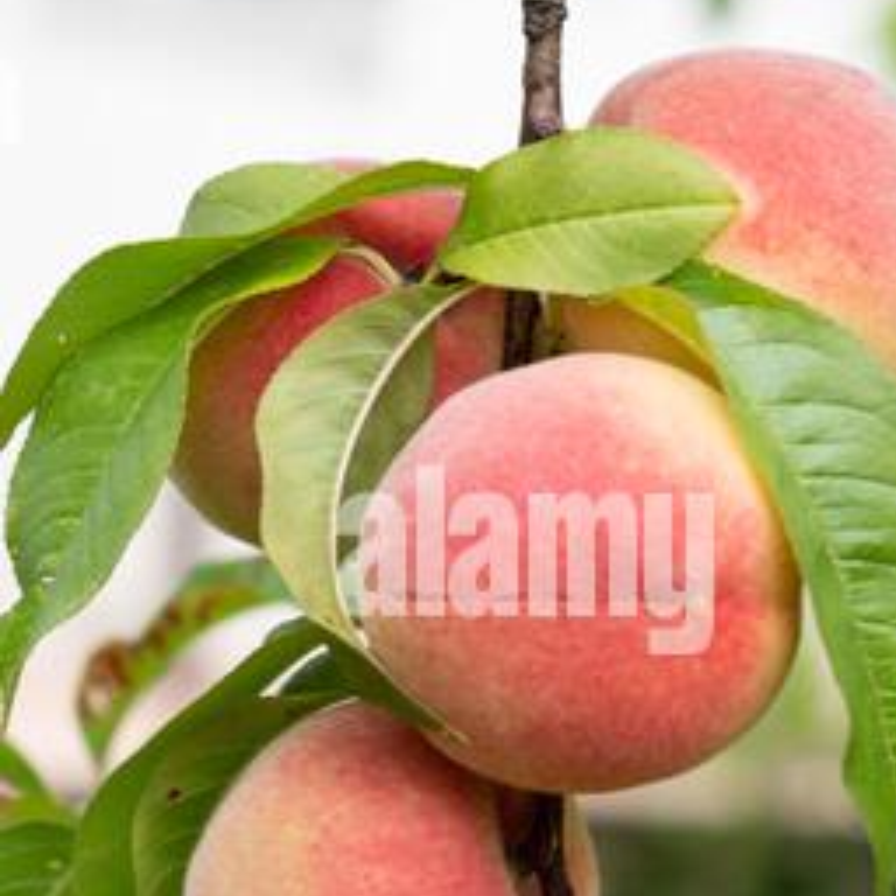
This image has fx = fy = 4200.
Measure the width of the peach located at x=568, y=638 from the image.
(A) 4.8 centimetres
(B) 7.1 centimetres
B
